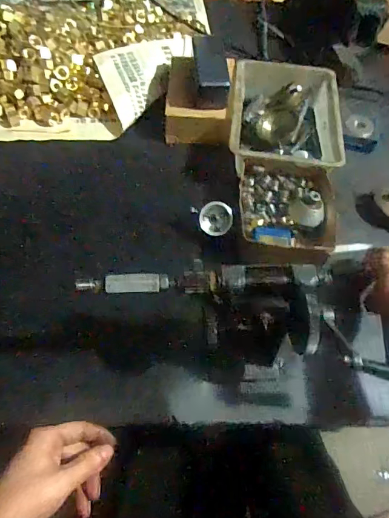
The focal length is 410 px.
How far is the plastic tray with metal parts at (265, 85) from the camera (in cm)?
69.2
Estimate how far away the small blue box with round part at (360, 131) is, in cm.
73.3
